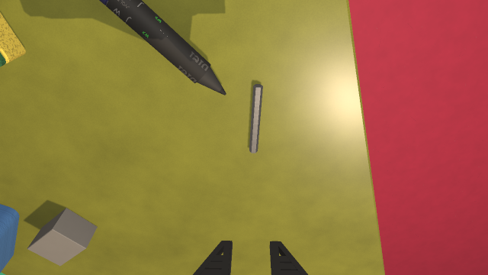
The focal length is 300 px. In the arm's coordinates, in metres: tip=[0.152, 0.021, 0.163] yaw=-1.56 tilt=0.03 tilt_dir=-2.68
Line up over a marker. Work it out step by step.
Marker: at (165, 41)
Where the gripper would land: (249, 116)
Error right in the picture ≈ -0.054 m
Error up in the picture ≈ 0.066 m
Picture right, in the arm's axes = (cos(yaw), sin(yaw)) = (cos(-1.56), sin(-1.56)) = (0.011, -1.000)
Picture up, in the arm's axes = (-sin(yaw), cos(yaw)) = (1.000, 0.011)
Move = error right * picture right + error up * picture up = -0.054 * (0.011, -1.000) + 0.066 * (1.000, 0.011) = (0.065, 0.055) m
Target = tip + move = (0.152, 0.021) + (0.065, 0.055) = (0.217, 0.076) m
Distance to move = sqrt(0.065^2 + 0.055^2) = 0.085 m
Lined up to begin with (within 0.02 m)? 0.085 >= 0.02, so no
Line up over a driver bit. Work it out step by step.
Driver bit: at (255, 118)
Where the gripper would land: (249, 116)
Error right in the picture ≈ 0.004 m
Error up in the picture ≈ 0.002 m
Picture right, in the arm's axes = (cos(yaw), sin(yaw)) = (cos(-1.56), sin(-1.56)) = (0.011, -1.000)
Picture up, in the arm's axes = (-sin(yaw), cos(yaw)) = (1.000, 0.011)
Move = error right * picture right + error up * picture up = 0.004 * (0.011, -1.000) + 0.002 * (1.000, 0.011) = (0.002, -0.004) m
Target = tip + move = (0.152, 0.021) + (0.002, -0.004) = (0.154, 0.017) m
Distance to move = sqrt(0.002^2 + (-0.004)^2) = 0.004 m
Lined up to begin with (within 0.02 m)? 0.004 < 0.02, so yes
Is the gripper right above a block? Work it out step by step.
Block: at (62, 237)
Where the gripper would land: (249, 116)
Error right in the picture ≈ -0.179 m
Error up in the picture ≈ -0.115 m
Picture right, in the arm's axes = (cos(yaw), sin(yaw)) = (cos(-1.56), sin(-1.56)) = (0.011, -1.000)
Picture up, in the arm's axes = (-sin(yaw), cos(yaw)) = (1.000, 0.011)
Move = error right * picture right + error up * picture up = -0.179 * (0.011, -1.000) + (-0.115) * (1.000, 0.011) = (-0.117, 0.178) m
Target = tip + move = (0.152, 0.021) + (-0.117, 0.178) = (0.035, 0.199) m
Distance to move = sqrt((-0.117)^2 + 0.178^2) = 0.213 m
Lined up (within 0.02 m)? 0.213 >= 0.02, so no
